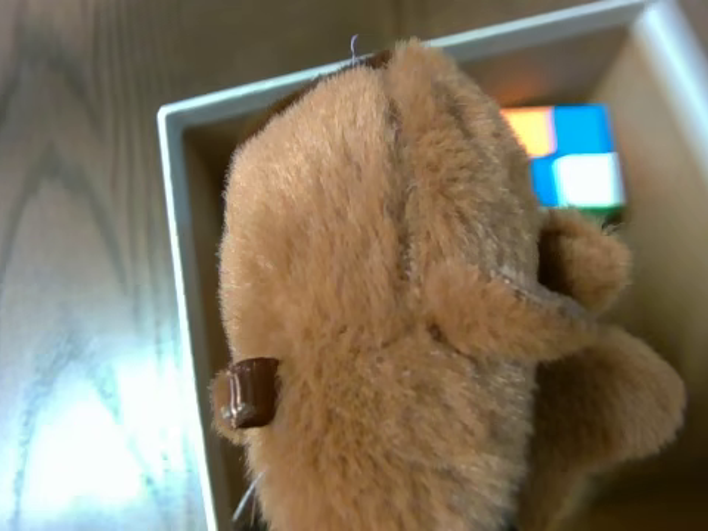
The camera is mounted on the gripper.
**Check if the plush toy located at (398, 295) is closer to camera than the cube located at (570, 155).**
yep

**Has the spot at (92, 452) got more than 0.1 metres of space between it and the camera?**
yep

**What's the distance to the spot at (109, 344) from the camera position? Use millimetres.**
263 millimetres

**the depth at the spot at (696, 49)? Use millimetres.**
273 millimetres

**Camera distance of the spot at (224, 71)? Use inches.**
12 inches

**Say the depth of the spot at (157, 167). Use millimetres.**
288 millimetres

